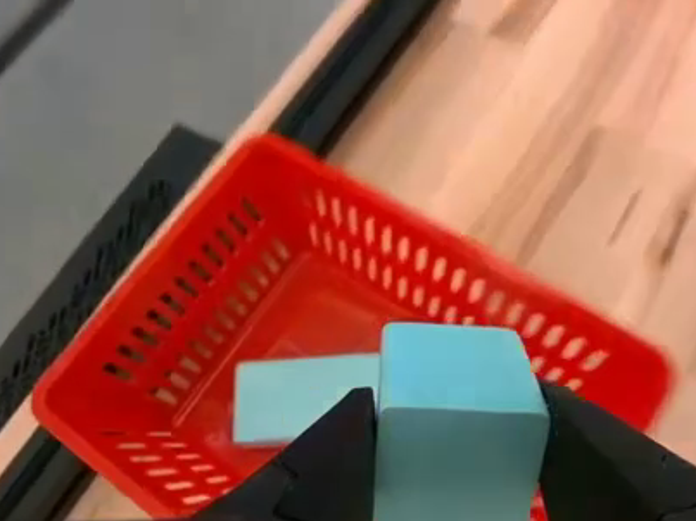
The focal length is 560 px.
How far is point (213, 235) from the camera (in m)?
0.187
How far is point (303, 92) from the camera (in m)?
0.241
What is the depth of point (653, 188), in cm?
23.1
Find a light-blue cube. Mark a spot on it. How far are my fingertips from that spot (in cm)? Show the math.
Where the fingertips would meet: at (449, 414), depth: about 11.0 cm
Light-blue cube: at (463, 416), depth: about 9.2 cm
Ahead = object depth - fingertip depth = 9.2 - 11.0 = -1.8 cm
Right of the fingertips: about 0.1 cm
Down from the fingertips: about -0.3 cm
Total distance = sqrt(ahead^2 + right^2 + down^2) = sqrt((-1.8)^2 + 0.1^2 + (-0.3)^2) = 1.8 cm
